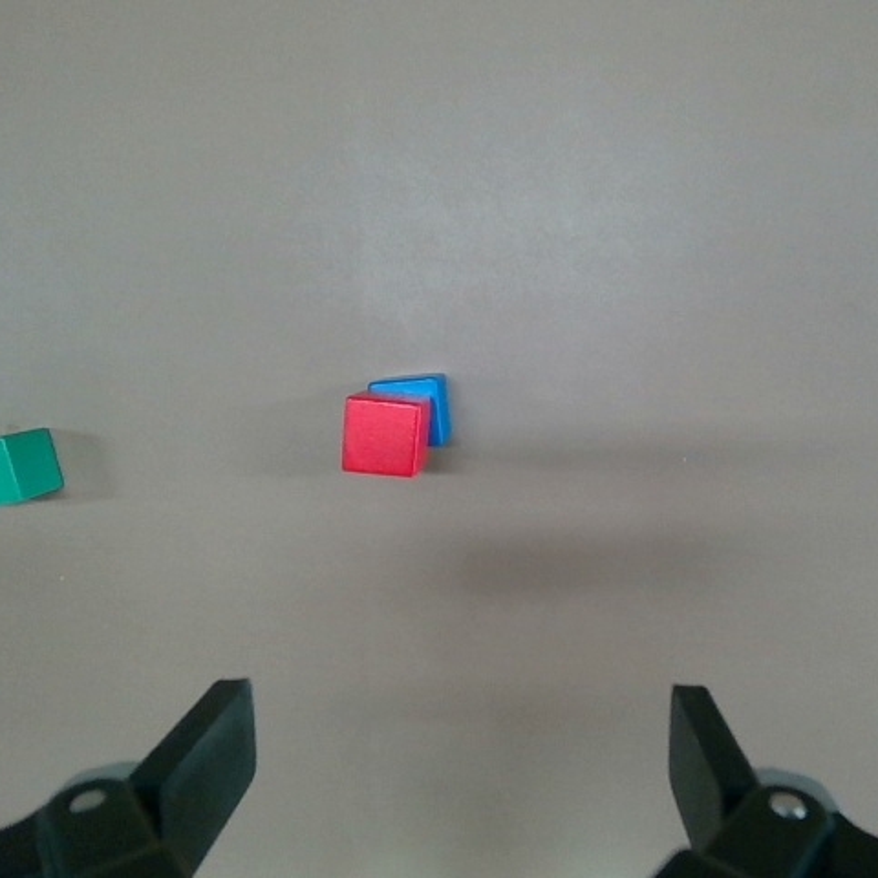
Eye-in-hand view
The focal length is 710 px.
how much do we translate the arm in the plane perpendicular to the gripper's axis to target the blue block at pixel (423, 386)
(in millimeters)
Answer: Left: 51mm, up: 59mm
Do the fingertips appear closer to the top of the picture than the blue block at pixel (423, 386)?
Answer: No
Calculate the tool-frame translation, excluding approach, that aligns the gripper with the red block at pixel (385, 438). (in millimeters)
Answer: Left: 70mm, up: 28mm
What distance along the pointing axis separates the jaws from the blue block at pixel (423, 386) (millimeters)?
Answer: About 349mm
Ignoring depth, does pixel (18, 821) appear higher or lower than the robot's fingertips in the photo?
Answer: Lower
